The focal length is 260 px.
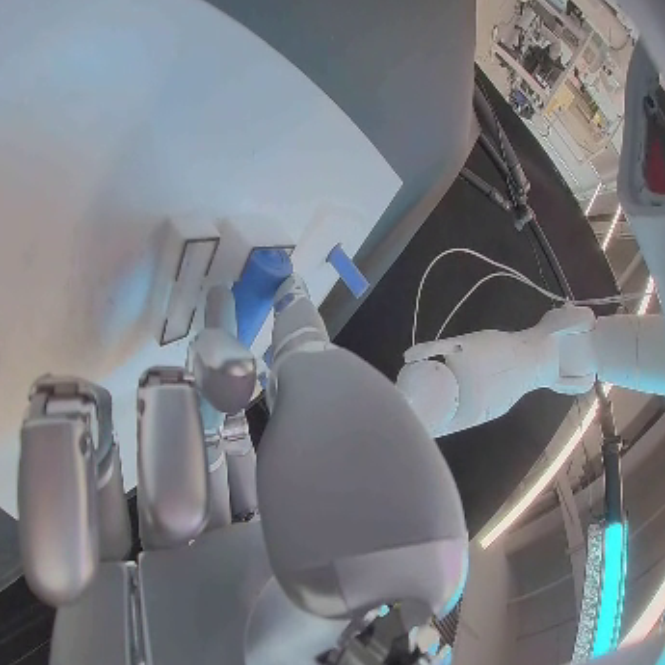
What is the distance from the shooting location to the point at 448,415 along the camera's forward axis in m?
0.33

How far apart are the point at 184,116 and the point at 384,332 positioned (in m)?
0.71

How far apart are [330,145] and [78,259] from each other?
0.14 m

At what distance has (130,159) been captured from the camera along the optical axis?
0.190 ft

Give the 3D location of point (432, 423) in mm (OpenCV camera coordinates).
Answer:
(132, 90, 321)

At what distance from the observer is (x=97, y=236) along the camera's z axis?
0.200 feet

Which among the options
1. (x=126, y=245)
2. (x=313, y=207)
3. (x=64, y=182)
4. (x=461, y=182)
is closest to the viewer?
(x=64, y=182)

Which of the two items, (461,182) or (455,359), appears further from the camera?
(461,182)

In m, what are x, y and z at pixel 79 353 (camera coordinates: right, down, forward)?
(-0.109, 0.005, 0.078)

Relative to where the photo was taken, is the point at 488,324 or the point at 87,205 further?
the point at 488,324

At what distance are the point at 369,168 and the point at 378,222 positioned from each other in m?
0.12

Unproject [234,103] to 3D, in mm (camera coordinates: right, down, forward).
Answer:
(-31, -68, 77)

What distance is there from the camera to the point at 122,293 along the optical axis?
8.4 centimetres

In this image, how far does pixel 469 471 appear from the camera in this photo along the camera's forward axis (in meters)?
0.97

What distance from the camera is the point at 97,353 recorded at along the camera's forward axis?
0.09 m

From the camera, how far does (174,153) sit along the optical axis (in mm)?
70

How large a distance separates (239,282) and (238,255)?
12 mm

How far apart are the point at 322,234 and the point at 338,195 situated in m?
0.03

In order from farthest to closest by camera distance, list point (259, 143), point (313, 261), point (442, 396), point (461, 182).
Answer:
1. point (461, 182)
2. point (442, 396)
3. point (313, 261)
4. point (259, 143)

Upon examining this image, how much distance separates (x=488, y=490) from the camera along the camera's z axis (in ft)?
3.19

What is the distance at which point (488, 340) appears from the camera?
0.35 meters

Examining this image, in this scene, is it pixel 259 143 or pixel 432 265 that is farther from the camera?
pixel 432 265
